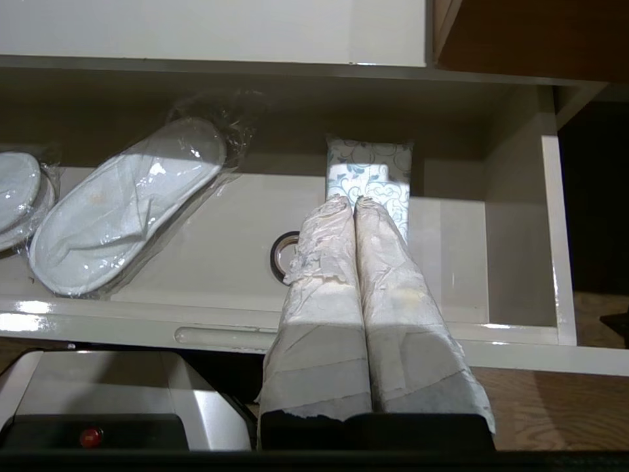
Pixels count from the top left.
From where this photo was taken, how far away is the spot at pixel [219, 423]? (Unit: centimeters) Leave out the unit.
60.3
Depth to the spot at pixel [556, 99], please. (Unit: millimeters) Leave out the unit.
405
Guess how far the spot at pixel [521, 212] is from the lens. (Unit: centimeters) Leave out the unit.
43.1
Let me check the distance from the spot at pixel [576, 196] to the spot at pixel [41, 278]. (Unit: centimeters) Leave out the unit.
102.4
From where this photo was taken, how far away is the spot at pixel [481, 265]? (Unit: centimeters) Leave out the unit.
51.4
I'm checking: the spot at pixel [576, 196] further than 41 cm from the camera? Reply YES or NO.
YES.
